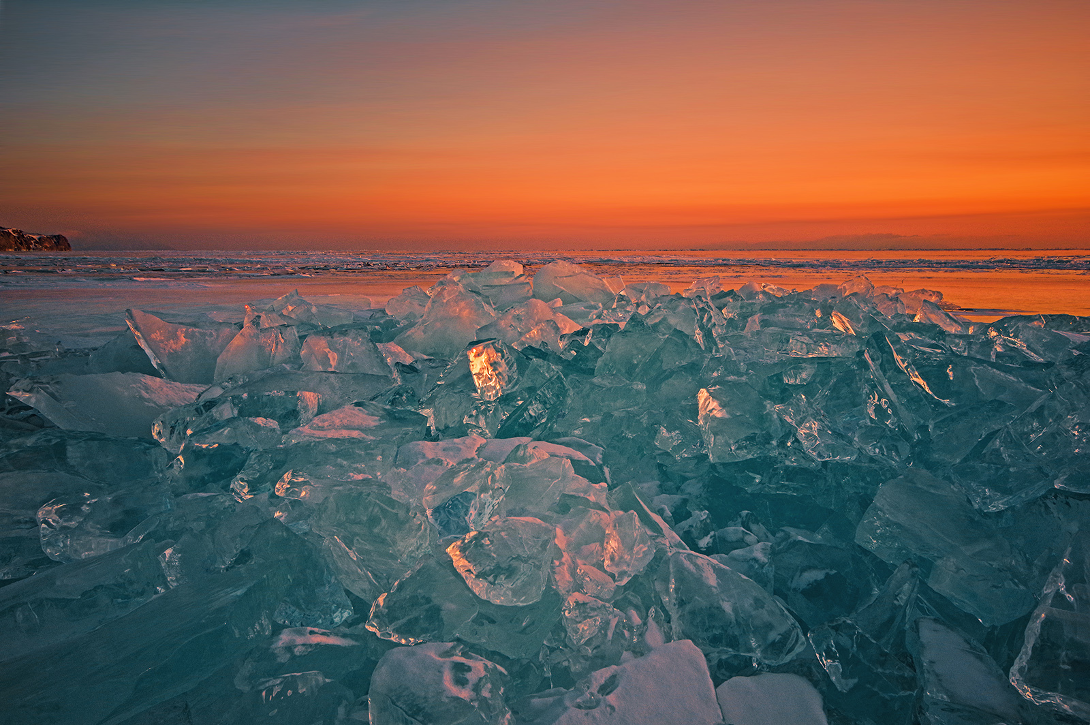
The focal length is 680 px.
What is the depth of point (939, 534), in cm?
172.8
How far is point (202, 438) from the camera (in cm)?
209.6
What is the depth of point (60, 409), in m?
2.263
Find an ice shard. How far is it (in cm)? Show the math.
Location: (103, 401)
Edges: (8, 392), (195, 399)
Size in the image = sqrt((195 - 8)^2 + (399 - 392)^2) = 187 px
Real size: about 65.0 cm
Distance = focal length * real size / size in the image = 680 * 65.0 / 187 = 236.4 cm
